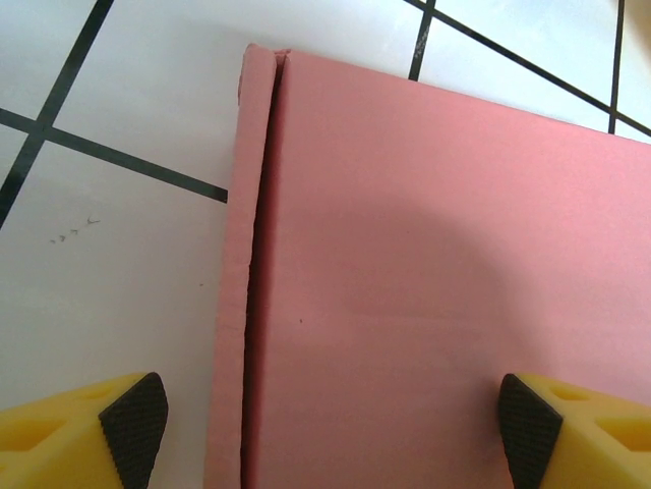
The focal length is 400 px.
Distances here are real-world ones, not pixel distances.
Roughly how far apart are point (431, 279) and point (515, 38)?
0.446 ft

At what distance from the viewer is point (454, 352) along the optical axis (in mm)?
92

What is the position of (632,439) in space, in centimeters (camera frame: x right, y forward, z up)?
(5.5, 7.1, -3.4)

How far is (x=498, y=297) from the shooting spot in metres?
0.097

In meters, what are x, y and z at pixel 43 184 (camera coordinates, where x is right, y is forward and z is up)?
(-0.073, 0.104, 0.016)

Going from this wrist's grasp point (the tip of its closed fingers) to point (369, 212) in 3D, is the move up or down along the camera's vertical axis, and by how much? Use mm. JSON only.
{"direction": "up", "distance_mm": 42}

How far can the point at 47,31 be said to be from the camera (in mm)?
110

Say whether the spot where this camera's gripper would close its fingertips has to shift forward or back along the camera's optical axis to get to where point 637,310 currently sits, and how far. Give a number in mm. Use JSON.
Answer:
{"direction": "forward", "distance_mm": 20}

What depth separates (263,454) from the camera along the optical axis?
76 mm

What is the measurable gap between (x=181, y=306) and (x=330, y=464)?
57 mm

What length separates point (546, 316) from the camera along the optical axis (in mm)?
101

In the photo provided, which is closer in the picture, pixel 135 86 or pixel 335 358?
pixel 335 358

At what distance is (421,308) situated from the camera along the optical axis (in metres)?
0.090

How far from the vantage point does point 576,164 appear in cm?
11.2

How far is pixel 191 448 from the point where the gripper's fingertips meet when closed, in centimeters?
4.2

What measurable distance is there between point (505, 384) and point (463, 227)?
37 mm

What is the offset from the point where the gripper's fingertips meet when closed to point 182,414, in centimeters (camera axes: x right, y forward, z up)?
(-3.9, 1.2, -1.0)

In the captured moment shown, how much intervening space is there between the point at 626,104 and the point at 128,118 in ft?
0.694

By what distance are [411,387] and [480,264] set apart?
3.4cm

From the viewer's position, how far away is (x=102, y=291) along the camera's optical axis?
10.4 centimetres

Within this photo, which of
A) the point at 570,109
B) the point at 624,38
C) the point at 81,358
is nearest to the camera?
the point at 81,358

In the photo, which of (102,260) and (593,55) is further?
(593,55)

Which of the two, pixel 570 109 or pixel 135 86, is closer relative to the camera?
pixel 135 86

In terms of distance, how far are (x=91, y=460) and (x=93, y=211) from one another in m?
0.064

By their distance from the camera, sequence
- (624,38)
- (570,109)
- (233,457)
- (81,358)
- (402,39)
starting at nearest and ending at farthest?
1. (233,457)
2. (81,358)
3. (402,39)
4. (570,109)
5. (624,38)

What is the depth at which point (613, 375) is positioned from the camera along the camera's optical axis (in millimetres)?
108

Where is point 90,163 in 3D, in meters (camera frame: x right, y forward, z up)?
(-0.063, 0.108, 0.023)
